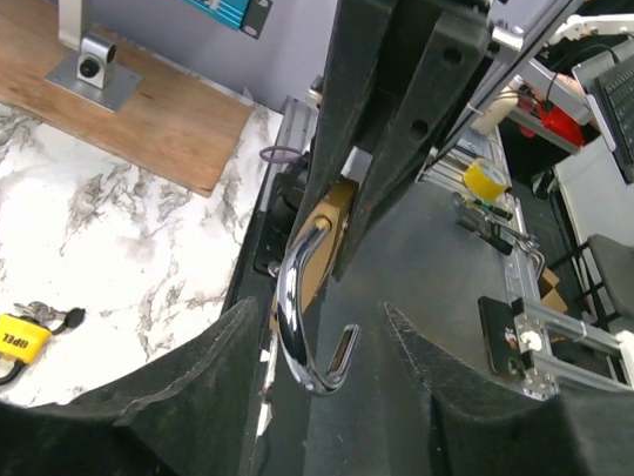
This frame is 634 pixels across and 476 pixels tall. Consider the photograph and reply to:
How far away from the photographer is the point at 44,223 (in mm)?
554

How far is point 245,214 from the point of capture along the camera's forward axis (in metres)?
0.697

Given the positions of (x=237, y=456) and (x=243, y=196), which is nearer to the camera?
(x=237, y=456)

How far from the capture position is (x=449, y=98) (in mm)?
188

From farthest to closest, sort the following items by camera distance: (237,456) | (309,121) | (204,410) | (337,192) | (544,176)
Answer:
(544,176) > (309,121) > (337,192) > (237,456) > (204,410)

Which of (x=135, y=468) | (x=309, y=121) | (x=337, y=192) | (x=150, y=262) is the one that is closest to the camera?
(x=135, y=468)

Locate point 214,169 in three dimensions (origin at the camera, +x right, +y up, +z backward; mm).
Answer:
(-155, 103, -709)

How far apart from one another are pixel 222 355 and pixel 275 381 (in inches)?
19.34

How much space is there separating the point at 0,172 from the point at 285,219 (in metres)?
0.356

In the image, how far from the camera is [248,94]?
0.892m

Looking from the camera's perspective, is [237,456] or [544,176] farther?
[544,176]

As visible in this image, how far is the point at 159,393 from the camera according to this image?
0.251ft

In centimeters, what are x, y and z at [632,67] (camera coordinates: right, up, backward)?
(48.8, 26.4, -69.5)

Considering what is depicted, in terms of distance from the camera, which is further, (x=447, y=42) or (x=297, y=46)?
(x=297, y=46)

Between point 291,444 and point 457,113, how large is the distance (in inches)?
17.44

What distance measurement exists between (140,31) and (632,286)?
2047 mm

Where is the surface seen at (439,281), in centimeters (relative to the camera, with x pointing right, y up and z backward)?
(21.6, -7.6, -80.0)

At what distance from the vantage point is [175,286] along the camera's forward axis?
58.3 centimetres

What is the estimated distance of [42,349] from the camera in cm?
47.8

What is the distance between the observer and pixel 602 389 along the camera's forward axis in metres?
0.788

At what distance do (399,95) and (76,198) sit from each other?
0.506 m

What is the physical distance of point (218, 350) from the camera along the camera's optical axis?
10.0cm

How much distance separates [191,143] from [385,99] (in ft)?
1.789
